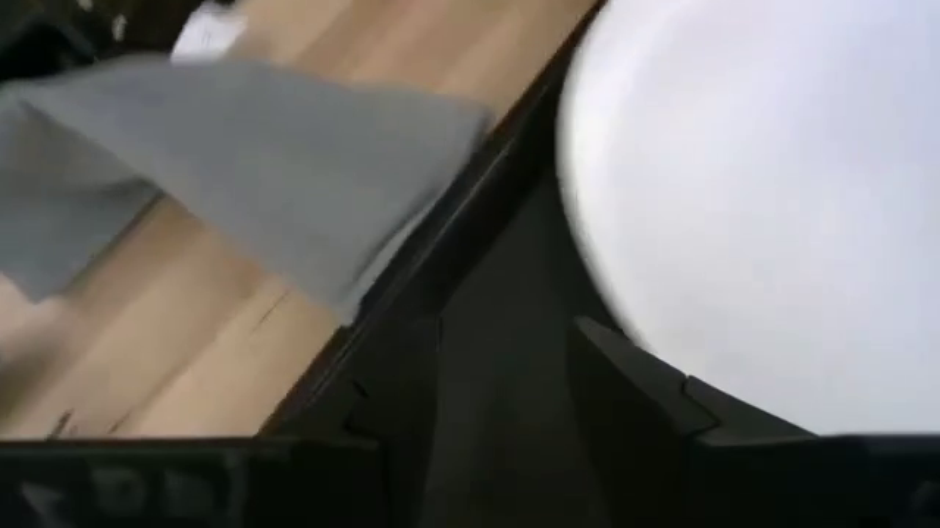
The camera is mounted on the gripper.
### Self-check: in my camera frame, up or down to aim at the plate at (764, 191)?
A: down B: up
B: up

